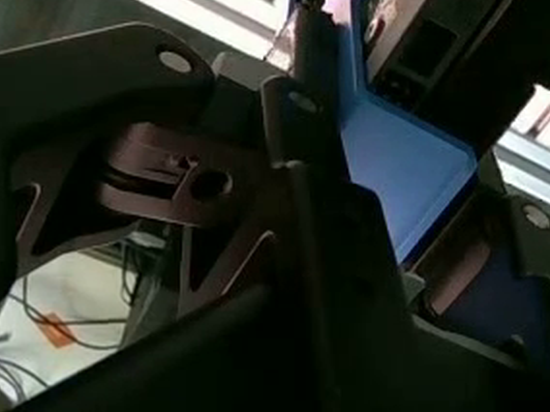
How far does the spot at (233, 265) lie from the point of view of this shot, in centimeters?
About 10.6 centimeters.
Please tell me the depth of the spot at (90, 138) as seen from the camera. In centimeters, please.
It's about 10.0 centimeters away.
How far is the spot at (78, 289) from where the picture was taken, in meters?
1.509 meters from the camera.
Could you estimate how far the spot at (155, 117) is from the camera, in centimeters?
10.6 centimeters from the camera.
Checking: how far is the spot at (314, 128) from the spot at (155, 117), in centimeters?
Looks like 2.3 centimeters.
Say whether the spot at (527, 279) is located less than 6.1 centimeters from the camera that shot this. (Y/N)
N
